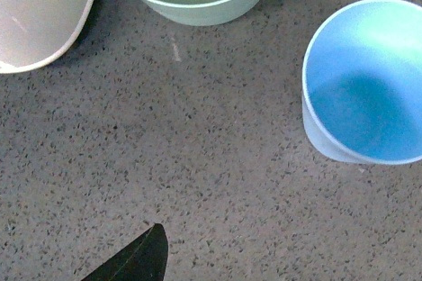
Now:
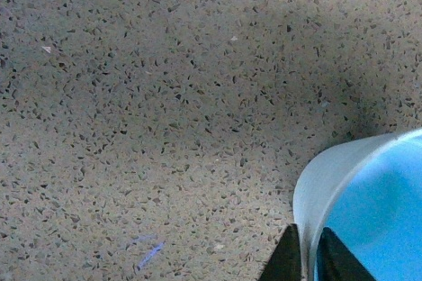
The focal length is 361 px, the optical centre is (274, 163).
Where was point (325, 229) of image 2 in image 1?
on the gripper
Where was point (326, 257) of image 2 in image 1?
on the gripper
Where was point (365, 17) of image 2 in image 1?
out of view
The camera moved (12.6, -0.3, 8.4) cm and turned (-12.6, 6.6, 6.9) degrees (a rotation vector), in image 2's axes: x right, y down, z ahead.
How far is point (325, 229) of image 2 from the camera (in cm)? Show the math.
Match in image 1: it moves with the camera, so can't triangulate
Depth ≈ 9.8 cm
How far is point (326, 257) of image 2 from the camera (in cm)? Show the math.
Match in image 1: it moves with the camera, so can't triangulate
Depth ≈ 8.8 cm
